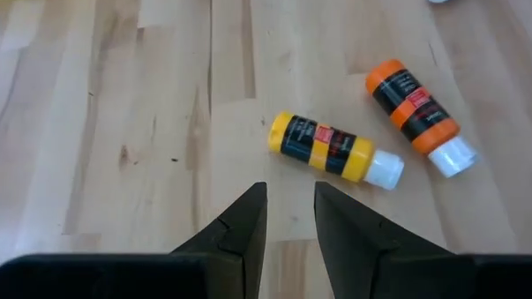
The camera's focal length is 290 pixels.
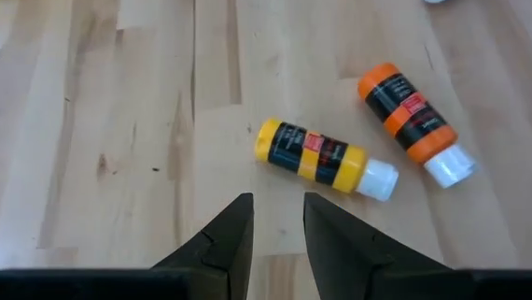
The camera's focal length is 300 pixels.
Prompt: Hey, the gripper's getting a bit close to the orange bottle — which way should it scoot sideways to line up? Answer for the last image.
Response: right

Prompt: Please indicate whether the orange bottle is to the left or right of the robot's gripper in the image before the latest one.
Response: right

